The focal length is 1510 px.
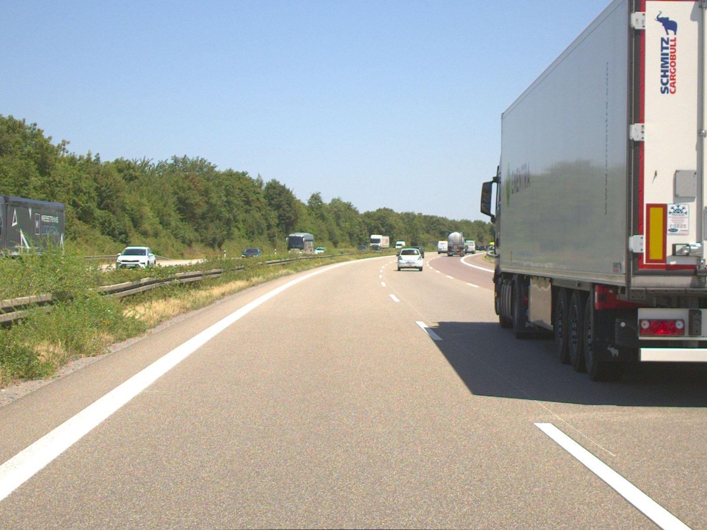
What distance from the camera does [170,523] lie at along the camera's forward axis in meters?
8.27

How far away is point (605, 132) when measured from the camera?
54.6ft

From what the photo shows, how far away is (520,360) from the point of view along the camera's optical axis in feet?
67.2

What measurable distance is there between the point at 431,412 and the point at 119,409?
2.88 m

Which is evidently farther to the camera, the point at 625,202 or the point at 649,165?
the point at 625,202

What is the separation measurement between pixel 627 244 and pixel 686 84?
1.50m

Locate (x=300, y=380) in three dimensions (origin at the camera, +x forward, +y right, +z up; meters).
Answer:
(17.15, -0.60, -1.30)

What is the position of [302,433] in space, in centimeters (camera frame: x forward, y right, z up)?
(1223, -41, -135)

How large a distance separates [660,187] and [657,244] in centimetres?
50

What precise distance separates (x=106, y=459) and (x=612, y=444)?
390cm

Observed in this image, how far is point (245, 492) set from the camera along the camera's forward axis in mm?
9312

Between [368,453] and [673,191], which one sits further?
[673,191]

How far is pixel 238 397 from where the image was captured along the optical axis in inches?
592

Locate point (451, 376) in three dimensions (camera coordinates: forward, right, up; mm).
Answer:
(17816, 1156, -1302)

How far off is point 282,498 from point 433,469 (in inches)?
63.3

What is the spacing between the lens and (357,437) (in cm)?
1202

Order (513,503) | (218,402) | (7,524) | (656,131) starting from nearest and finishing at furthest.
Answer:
(7,524) → (513,503) → (656,131) → (218,402)

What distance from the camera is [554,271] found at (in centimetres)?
2145

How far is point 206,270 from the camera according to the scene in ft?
158

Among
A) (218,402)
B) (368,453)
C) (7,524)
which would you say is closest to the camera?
(7,524)

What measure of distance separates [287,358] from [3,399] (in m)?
6.19

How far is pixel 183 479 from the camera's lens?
9.84 m

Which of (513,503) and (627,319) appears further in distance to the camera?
(627,319)
